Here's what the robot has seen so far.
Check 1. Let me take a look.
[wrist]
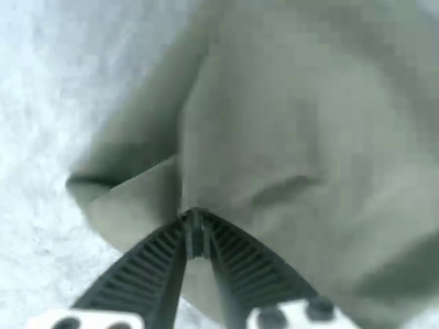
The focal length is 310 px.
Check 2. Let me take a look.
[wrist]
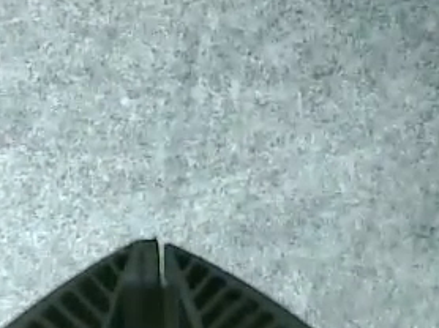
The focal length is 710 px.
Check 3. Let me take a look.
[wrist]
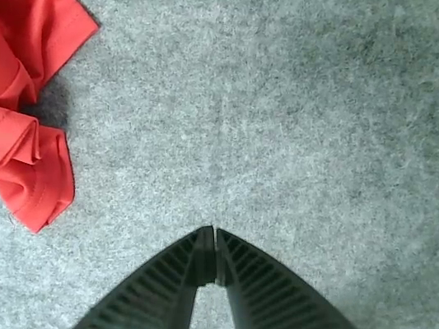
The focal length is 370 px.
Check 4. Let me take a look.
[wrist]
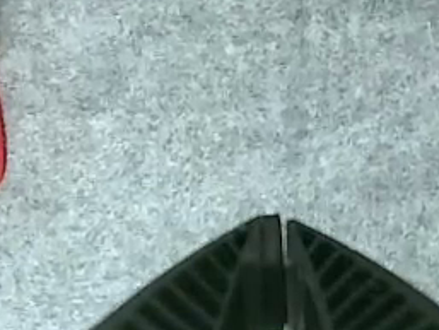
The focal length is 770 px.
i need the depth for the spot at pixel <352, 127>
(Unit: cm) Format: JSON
{"estimate_cm": 22.5}
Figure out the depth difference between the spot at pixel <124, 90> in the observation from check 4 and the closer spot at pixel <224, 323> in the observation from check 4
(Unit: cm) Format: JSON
{"estimate_cm": 12.7}
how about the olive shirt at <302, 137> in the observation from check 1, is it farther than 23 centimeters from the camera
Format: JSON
{"estimate": false}
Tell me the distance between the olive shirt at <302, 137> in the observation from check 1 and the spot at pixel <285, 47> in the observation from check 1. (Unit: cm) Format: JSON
{"estimate_cm": 3.8}
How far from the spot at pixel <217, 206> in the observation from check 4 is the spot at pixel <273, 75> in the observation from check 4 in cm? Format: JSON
{"estimate_cm": 4.5}
